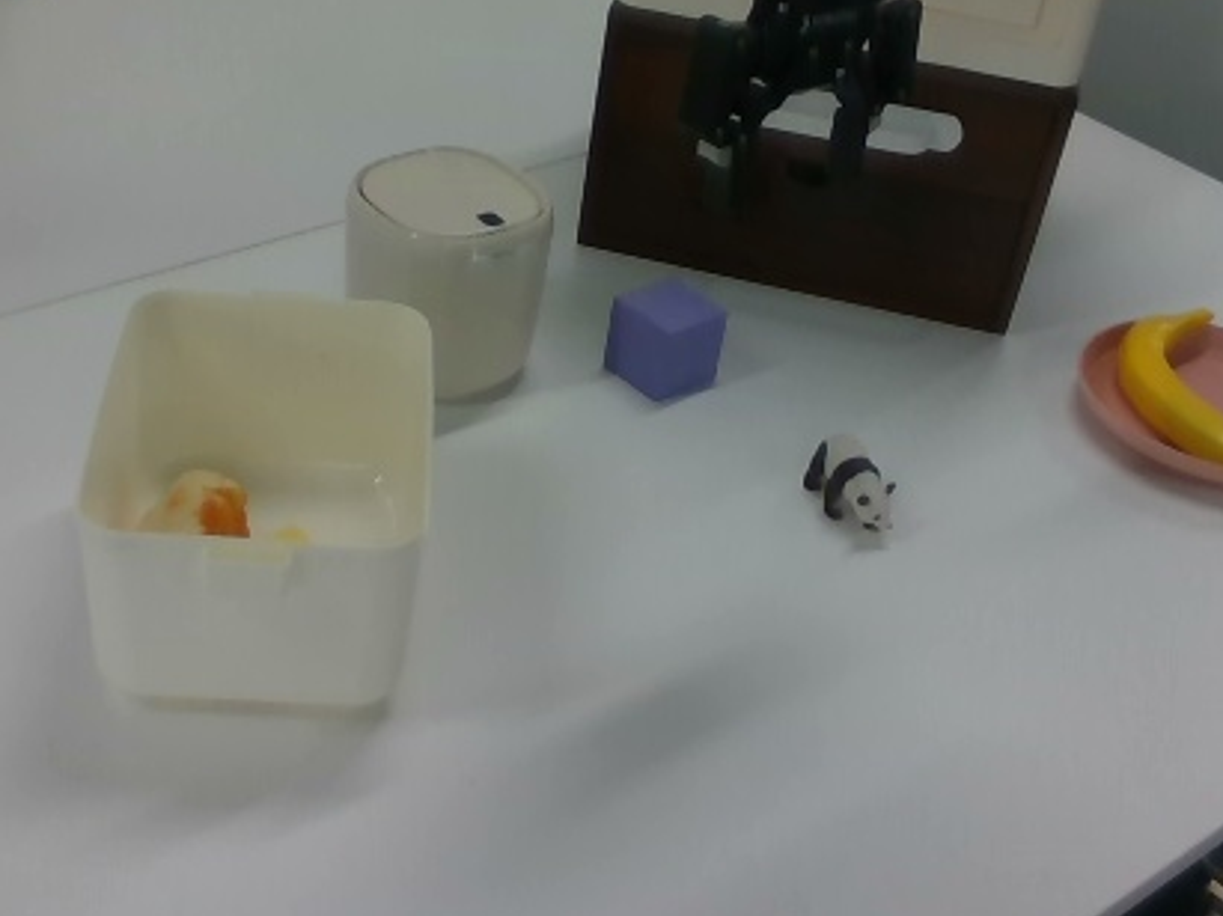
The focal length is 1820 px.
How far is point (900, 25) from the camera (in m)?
0.976
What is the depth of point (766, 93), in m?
0.933
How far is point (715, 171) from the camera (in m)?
0.952
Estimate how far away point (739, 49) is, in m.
0.912
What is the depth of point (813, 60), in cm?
93.6
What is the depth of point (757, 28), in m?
0.923
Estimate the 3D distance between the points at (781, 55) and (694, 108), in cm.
5.2
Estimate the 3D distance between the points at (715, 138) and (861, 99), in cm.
10.3
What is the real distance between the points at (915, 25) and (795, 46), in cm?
8.6
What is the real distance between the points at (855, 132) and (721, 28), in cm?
13.2
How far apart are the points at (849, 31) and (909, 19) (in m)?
0.043
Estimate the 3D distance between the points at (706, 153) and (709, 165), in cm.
0.6
